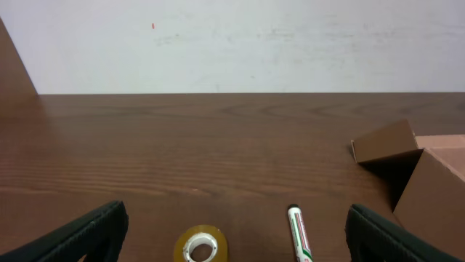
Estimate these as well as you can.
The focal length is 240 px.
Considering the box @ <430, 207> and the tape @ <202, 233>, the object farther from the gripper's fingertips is the box.
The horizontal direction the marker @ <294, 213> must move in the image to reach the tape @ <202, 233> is left.
